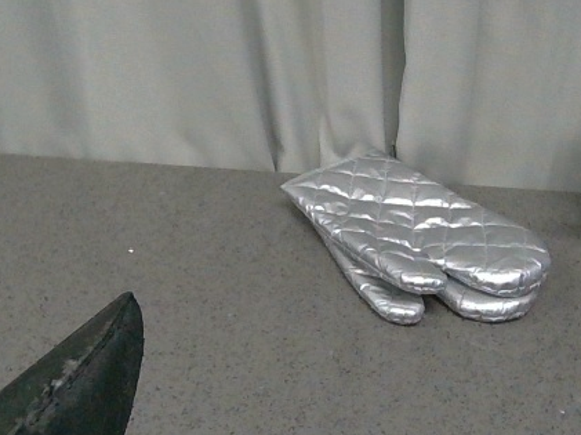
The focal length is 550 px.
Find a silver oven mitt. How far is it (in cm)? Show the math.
Location: (402, 227)
Edge pixels: (302, 175), (526, 293)
Span in the image = sqrt((526 - 302)**2 + (293 - 175)**2) = 253 px
Actual span ~ 26.6 cm
Distance = focal length * actual span / span in the image = 550 * 26.6 / 253 = 57.8 cm
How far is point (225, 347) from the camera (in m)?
0.46
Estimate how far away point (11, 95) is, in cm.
68.5
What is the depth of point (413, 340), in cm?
47.9
